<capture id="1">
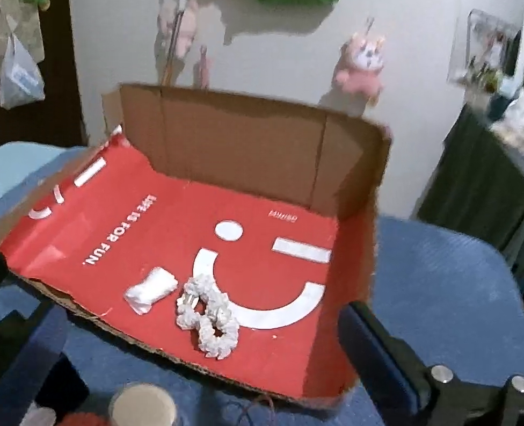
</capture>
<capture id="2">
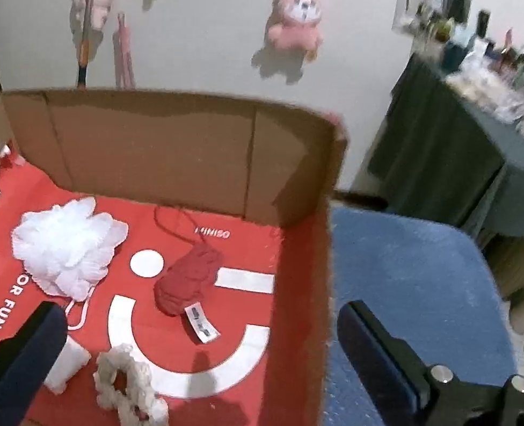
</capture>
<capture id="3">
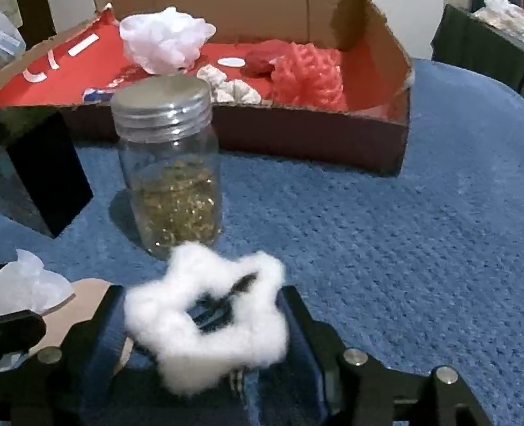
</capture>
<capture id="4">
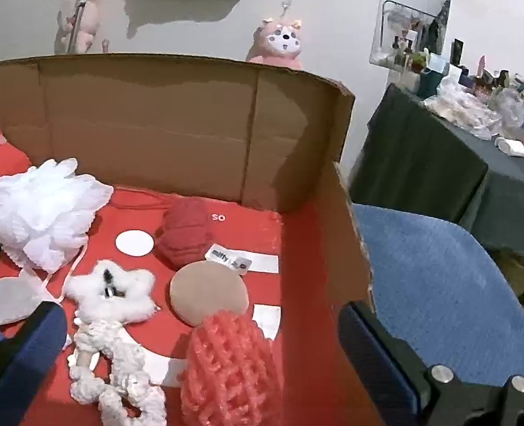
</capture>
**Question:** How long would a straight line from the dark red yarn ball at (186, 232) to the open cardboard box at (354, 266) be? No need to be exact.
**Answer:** 5in

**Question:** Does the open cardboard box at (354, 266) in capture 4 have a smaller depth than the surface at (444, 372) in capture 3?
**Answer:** no

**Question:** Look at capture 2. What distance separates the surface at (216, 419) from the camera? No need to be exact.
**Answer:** 8in

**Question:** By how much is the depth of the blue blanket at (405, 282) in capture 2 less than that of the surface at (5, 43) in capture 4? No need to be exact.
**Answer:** 25in

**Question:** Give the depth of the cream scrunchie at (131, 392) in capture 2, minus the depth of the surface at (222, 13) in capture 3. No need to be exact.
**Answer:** -7in

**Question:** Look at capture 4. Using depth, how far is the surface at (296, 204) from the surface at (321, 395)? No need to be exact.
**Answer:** 7in

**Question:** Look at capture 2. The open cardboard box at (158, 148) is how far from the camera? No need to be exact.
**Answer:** 12in

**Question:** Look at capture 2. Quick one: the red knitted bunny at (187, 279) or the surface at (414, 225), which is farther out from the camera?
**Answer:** the surface at (414, 225)

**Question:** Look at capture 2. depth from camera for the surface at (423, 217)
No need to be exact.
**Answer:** 35in

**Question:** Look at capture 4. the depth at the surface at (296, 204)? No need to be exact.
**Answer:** 13in

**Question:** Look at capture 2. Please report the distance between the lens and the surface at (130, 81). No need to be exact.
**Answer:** 45in

